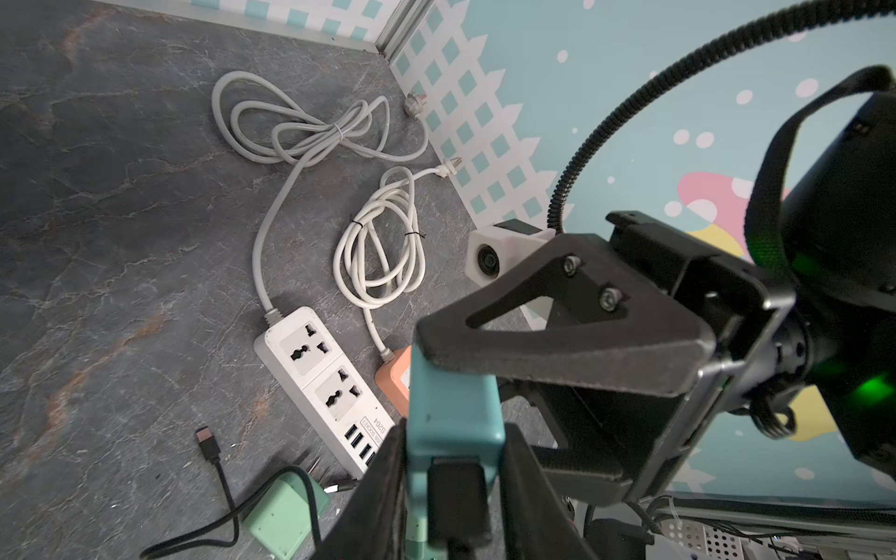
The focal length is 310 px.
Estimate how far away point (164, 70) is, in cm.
30.4
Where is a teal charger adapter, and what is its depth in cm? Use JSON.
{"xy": [278, 521], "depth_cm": 22.6}
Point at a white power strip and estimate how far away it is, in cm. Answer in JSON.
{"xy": [300, 353], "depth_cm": 27.7}
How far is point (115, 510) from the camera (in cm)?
19.5
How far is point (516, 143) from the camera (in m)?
0.556
